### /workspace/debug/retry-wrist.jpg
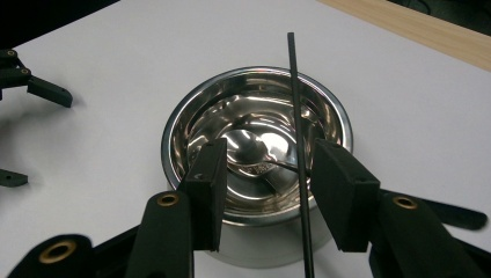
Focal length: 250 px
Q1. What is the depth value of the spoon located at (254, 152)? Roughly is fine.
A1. 22 centimetres

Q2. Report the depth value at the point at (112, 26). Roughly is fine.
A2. 38 centimetres

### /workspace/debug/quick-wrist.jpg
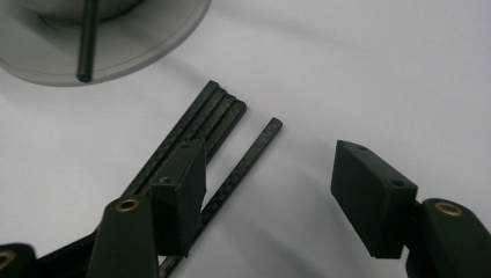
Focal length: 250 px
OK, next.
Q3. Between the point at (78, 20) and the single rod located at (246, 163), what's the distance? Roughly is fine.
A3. 14 centimetres

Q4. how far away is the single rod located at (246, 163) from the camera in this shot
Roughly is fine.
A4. 12 centimetres

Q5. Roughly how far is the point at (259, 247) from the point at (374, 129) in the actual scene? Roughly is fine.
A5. 8 centimetres

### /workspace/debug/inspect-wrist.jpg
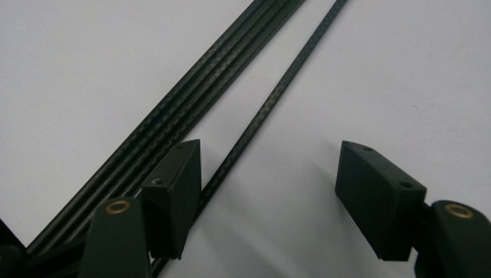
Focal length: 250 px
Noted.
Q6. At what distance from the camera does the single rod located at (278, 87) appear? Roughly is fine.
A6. 13 centimetres

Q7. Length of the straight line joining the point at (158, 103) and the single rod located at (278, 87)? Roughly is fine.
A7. 6 centimetres

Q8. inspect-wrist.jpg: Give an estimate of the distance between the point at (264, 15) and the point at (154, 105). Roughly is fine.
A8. 8 centimetres

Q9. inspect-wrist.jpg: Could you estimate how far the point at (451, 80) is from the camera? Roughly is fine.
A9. 13 centimetres

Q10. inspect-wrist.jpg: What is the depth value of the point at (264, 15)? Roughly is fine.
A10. 15 centimetres

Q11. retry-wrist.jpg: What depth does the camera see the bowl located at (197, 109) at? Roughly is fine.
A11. 21 centimetres

